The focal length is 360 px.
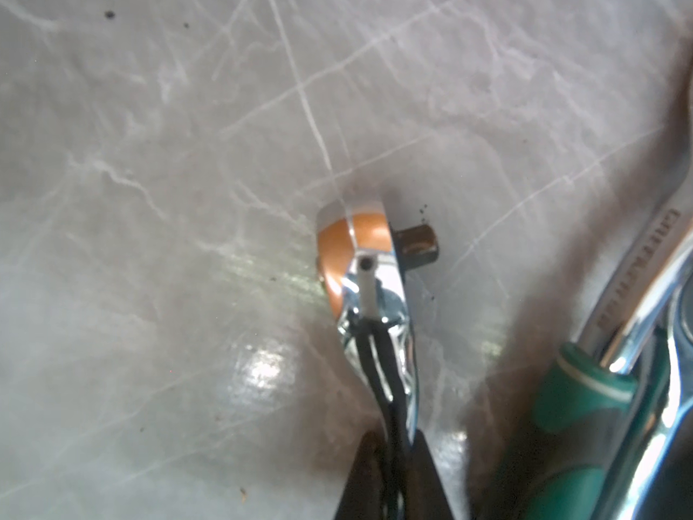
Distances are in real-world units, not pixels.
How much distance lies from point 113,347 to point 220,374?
0.027 m

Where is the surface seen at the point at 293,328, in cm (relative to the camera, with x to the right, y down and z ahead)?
(-1.3, 1.6, 9.5)

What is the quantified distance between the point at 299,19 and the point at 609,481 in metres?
0.126

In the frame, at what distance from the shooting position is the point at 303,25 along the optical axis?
0.082 metres

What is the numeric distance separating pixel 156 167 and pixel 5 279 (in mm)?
46

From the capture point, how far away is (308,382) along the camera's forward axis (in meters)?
0.098

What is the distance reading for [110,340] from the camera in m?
0.101

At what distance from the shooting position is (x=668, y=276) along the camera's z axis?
6.7cm

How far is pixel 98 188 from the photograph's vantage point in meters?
0.094

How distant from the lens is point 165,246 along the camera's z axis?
0.311 ft

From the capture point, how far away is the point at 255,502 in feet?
0.348

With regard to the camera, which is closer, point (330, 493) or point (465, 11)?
point (465, 11)

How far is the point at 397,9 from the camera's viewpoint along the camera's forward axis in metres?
0.079

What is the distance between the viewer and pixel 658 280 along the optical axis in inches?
2.67

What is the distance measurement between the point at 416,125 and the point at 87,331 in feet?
0.310

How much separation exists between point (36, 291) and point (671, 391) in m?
0.154

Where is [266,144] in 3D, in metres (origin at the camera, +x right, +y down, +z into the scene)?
(-0.018, -0.026, 0.088)

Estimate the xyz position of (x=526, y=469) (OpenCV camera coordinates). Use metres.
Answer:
(0.040, 0.044, 0.078)
